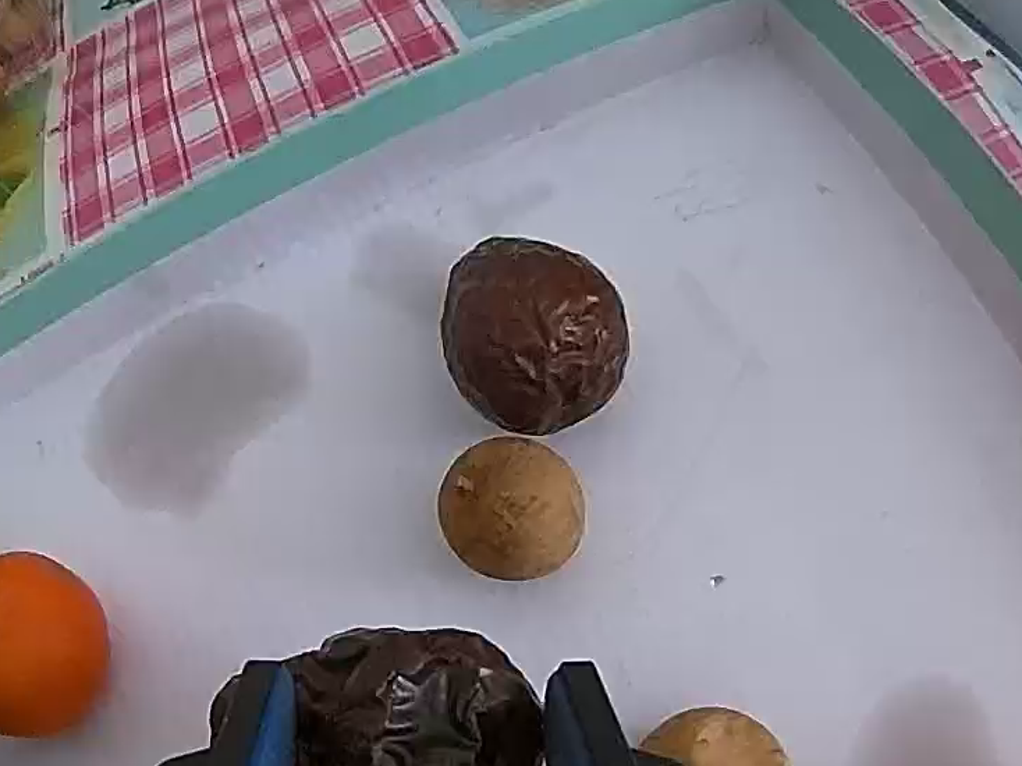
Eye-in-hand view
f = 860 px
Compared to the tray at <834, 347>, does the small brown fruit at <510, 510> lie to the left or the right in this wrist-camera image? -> left
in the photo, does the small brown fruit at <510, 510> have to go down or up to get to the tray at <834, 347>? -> up
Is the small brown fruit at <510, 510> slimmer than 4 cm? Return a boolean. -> true
